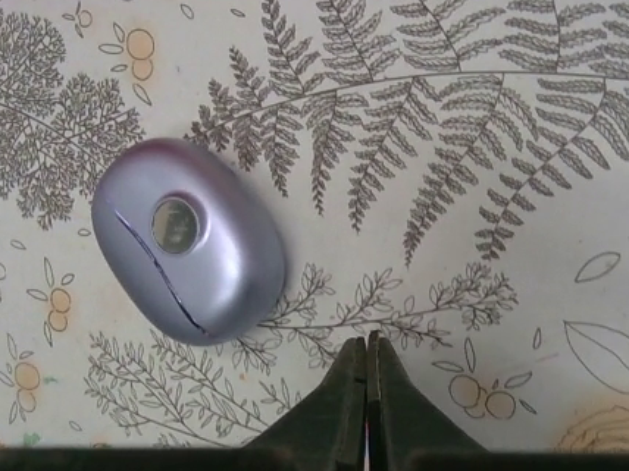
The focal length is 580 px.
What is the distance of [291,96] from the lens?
17.6 centimetres

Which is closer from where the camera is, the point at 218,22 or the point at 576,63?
the point at 576,63

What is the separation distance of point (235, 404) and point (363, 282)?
0.062 metres

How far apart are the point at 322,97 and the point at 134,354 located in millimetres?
111

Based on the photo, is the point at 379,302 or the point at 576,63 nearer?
the point at 576,63

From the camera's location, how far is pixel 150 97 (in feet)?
0.648

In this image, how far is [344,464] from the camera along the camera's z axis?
0.228 feet

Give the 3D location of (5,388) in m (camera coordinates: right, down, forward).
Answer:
(-0.122, 0.061, 0.236)

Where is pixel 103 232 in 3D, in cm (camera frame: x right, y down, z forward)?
(-6.1, -0.1, 17.5)

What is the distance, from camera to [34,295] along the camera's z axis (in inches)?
8.89

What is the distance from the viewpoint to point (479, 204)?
15.4 cm

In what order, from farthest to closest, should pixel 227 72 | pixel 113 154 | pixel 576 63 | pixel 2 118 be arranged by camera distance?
1. pixel 2 118
2. pixel 113 154
3. pixel 227 72
4. pixel 576 63

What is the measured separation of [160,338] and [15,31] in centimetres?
12.1

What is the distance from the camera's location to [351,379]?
0.110 m

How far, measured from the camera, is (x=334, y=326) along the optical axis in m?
0.174

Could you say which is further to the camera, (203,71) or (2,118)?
(2,118)

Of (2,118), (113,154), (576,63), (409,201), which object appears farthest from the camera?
(2,118)

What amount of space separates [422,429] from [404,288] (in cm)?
8.2

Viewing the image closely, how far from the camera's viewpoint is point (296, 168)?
176mm

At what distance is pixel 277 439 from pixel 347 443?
1.0 centimetres

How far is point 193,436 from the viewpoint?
0.199 m

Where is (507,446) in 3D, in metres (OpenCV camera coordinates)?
(0.054, 0.059, 0.153)

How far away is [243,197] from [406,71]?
0.188 ft
